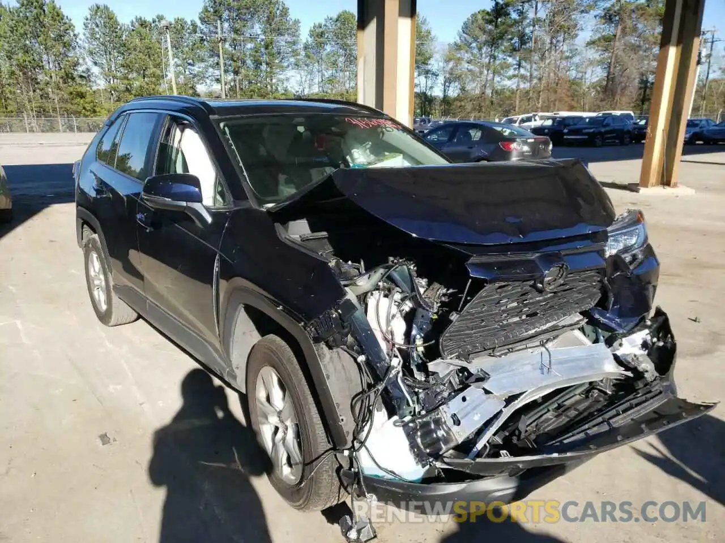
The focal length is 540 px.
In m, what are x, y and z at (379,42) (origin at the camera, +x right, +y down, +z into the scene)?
(0.27, -3.59, 8.47)

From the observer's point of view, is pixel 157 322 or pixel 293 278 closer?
pixel 293 278

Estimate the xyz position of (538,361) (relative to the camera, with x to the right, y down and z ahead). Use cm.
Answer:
(80, 41, 246)

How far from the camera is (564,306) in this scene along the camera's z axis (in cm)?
251

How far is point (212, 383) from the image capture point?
3.81m

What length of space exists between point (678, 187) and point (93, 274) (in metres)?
12.8

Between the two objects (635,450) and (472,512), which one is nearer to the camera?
(472,512)

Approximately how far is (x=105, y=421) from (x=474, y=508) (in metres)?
2.34

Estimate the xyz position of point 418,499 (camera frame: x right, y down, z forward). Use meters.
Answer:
(0.21, 0.87, 2.06)

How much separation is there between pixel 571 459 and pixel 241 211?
1920 millimetres

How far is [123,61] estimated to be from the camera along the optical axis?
57.2m

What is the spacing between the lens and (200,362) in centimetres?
339

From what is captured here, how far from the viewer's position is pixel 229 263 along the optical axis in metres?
2.73

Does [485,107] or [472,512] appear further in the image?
[485,107]

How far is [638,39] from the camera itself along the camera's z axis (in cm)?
5450

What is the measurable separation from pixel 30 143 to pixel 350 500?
3667 cm

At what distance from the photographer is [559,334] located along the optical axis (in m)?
2.60

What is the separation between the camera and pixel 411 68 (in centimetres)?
862

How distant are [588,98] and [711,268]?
61.2 metres

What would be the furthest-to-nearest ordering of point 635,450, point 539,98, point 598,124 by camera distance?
1. point 539,98
2. point 598,124
3. point 635,450

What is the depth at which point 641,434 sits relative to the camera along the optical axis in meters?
2.29

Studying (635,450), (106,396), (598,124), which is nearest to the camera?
(635,450)

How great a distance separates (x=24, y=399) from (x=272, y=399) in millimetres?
2080
